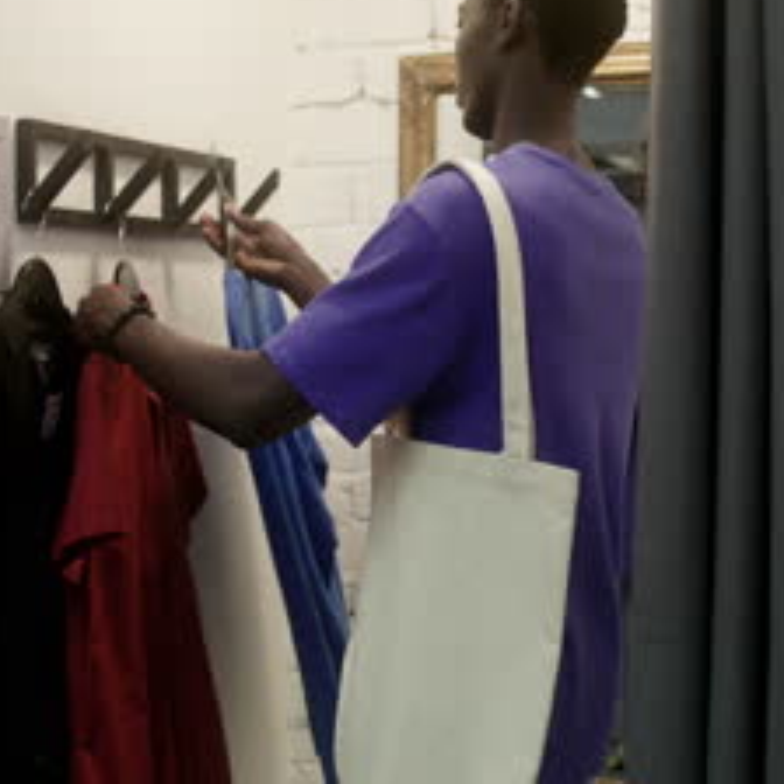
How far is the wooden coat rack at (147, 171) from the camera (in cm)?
154.3
